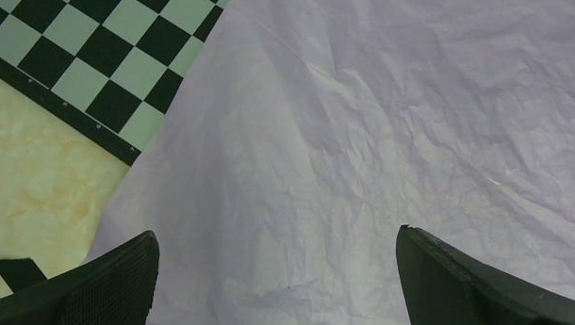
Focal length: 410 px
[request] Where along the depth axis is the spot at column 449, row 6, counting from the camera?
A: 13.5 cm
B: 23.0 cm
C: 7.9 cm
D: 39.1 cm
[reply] D: 39.1 cm
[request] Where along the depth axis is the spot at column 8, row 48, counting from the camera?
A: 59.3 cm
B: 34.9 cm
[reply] B: 34.9 cm
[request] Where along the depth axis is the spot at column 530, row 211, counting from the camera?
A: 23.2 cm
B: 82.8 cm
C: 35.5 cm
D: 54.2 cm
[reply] C: 35.5 cm
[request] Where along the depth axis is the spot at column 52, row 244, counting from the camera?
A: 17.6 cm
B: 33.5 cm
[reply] B: 33.5 cm
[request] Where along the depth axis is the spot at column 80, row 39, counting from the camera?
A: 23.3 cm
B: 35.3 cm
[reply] B: 35.3 cm
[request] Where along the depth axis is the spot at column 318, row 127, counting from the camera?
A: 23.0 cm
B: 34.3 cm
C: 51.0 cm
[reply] B: 34.3 cm
